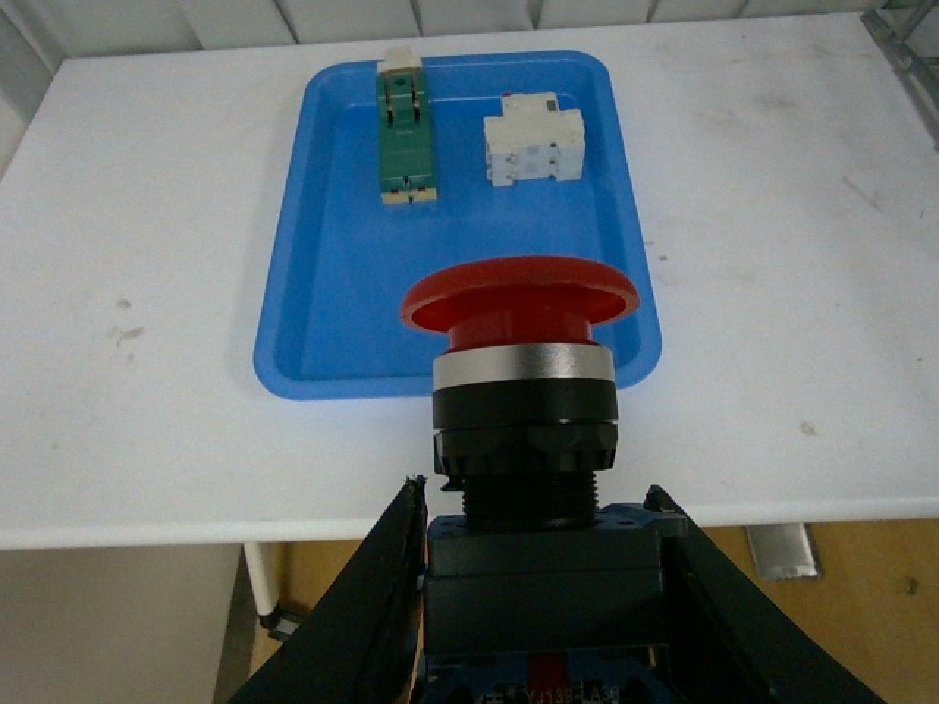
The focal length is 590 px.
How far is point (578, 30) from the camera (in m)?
0.570
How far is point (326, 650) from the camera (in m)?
0.064
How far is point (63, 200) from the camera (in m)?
0.510
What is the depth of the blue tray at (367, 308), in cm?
43.1
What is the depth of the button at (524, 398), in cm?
8.0
